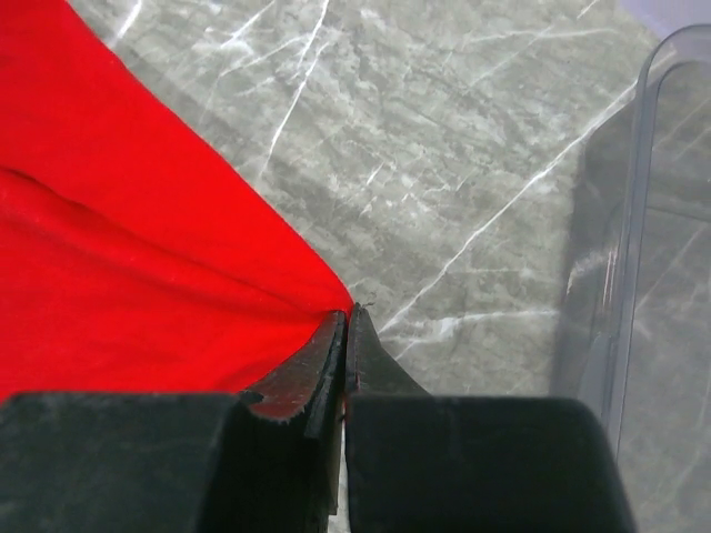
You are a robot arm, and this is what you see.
**Please report the distance between the lens and the point at (492, 144). Measure in inches. Return JSON.**
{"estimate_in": 11.6}

**How far does the point at (544, 237) lie from the point of view of this shot? Measure in inches. Return JSON.**
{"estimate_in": 11.6}

**Which is closer to the camera if you compare the point at (103, 31) and the point at (562, 72)? Return JSON.**
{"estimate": "point at (103, 31)"}

